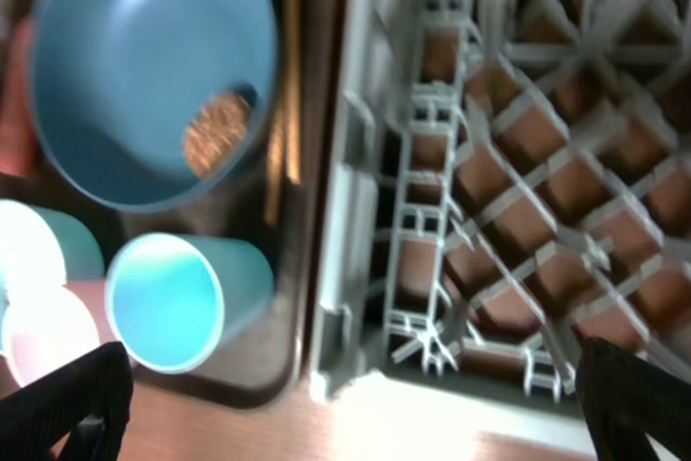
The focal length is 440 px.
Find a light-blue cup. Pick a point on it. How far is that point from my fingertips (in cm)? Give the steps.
Where the fingertips would meet: pixel (355, 377), depth: about 9.5 cm
Light-blue cup: pixel (190, 293), depth: about 30.1 cm
Forward = object depth - fingertip depth = 30.1 - 9.5 = 20.6 cm
Right of the fingertips: about -11.5 cm
Down from the fingertips: about 1.7 cm
Distance = sqrt(forward^2 + right^2 + down^2) = sqrt(20.6^2 + (-11.5)^2 + 1.7^2) = 23.7 cm
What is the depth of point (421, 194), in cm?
27.4
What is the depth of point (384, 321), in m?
0.274
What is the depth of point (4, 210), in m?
0.331
